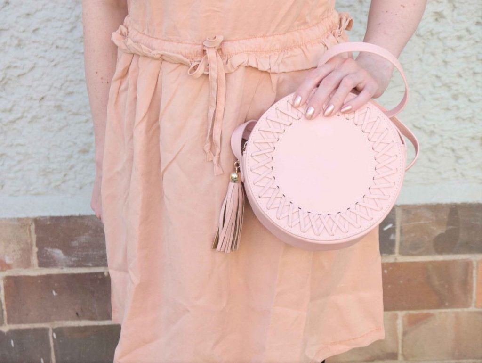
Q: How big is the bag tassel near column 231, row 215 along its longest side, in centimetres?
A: around 11.5 cm
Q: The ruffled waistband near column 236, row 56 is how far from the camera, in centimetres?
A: around 98.1 cm
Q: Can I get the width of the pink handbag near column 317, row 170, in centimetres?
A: around 19.3 cm
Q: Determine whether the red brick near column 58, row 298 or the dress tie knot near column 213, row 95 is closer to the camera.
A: the dress tie knot
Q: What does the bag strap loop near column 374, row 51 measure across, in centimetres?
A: around 10.4 cm
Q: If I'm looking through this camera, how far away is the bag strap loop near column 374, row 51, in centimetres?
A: around 97.6 cm
